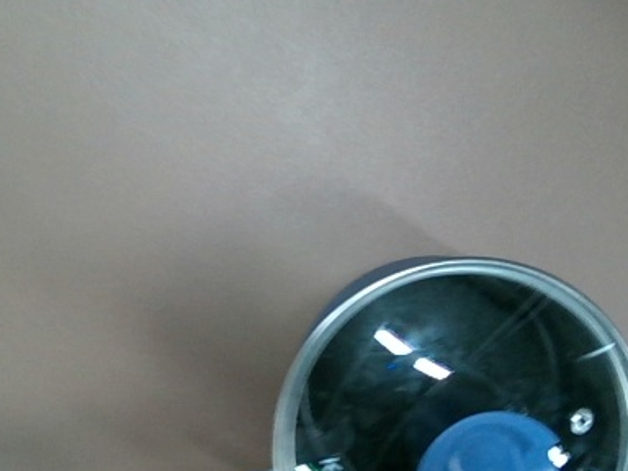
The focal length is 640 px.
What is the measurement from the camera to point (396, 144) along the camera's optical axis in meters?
0.362

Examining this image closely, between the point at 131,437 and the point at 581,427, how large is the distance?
24.7 centimetres

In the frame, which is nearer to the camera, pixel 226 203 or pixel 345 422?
pixel 345 422

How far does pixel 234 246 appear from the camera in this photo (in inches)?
14.25

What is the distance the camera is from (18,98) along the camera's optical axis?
1.163 feet

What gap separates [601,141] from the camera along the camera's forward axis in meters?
0.365

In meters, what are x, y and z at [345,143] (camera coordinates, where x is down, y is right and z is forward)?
(-0.051, 0.017, 0.361)

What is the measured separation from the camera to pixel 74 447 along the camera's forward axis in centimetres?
36.4

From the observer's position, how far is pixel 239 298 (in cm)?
36.3

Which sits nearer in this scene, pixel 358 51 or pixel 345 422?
pixel 345 422

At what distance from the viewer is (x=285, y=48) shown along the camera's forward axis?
1.174 ft

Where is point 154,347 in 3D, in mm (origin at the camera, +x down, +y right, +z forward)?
(66, -93, 363)

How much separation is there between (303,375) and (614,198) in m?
0.212

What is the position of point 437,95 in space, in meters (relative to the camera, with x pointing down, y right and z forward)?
(-0.076, 0.068, 0.361)

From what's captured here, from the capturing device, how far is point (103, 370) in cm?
36.3

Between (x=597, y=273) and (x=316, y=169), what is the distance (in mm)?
173

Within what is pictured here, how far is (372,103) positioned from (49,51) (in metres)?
0.179

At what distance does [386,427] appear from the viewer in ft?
0.926

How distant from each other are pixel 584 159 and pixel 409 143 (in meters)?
0.099

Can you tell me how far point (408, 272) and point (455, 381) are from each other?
0.056 meters
